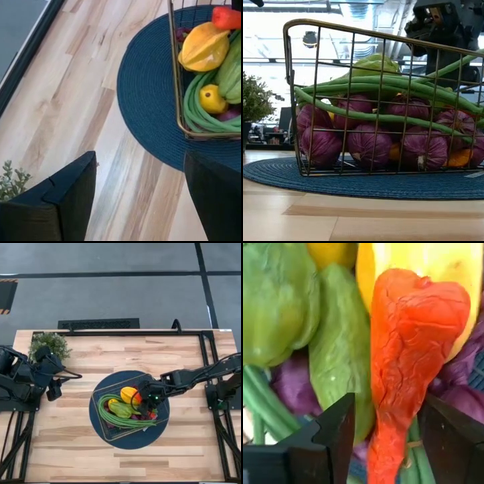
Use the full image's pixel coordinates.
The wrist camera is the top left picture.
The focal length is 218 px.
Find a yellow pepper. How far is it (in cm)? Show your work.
Pixel: (206, 46)
Edge pixels: (194, 71), (214, 25)
Apparent size = sqrt((214 - 194)**2 + (71 - 25)**2) = 50 px
Real size ~ 7.9 cm
Distance from the camera = focal length * real size / apparent size = 218 * 7.9 / 50 = 34.4 cm
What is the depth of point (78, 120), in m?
0.447
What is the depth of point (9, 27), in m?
1.739
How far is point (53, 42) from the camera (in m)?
0.524
